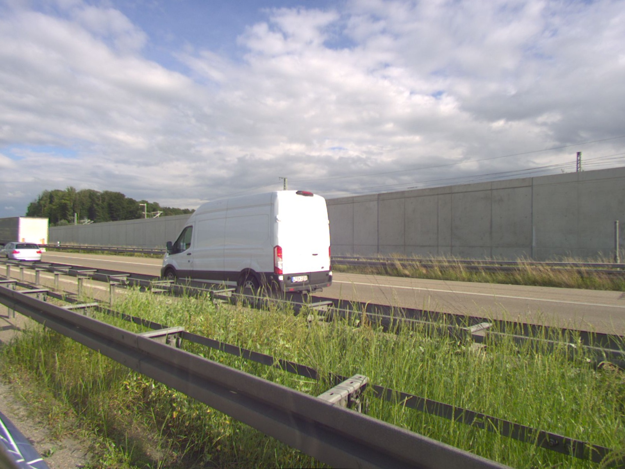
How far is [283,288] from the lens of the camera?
28.5 ft

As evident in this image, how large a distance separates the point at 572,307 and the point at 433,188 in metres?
16.7

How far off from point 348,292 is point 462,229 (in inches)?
740

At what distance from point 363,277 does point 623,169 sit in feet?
62.1

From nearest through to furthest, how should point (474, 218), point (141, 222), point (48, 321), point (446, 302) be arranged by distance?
point (48, 321) < point (446, 302) < point (474, 218) < point (141, 222)

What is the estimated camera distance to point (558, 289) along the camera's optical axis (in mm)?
14185

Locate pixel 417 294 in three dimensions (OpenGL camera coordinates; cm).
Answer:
(211, -117, -784)

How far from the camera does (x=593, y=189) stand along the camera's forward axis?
65.1 ft

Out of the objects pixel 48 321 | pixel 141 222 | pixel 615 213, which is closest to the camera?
pixel 48 321

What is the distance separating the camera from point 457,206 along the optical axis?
80.2 ft

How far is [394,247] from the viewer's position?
7.37m

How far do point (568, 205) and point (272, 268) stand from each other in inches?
738

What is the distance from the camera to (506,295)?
1189cm

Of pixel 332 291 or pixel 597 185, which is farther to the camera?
pixel 597 185

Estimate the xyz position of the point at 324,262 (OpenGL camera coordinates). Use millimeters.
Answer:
(246, -546, -7859)

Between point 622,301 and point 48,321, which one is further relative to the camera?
point 622,301

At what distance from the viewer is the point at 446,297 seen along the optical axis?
11415mm

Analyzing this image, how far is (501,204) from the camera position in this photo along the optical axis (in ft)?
74.5

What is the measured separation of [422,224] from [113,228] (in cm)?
5711

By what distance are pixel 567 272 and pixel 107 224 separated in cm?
5812

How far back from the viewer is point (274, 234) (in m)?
8.86

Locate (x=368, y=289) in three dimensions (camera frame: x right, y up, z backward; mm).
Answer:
(1025, -971, -7113)

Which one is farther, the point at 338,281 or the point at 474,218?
the point at 474,218
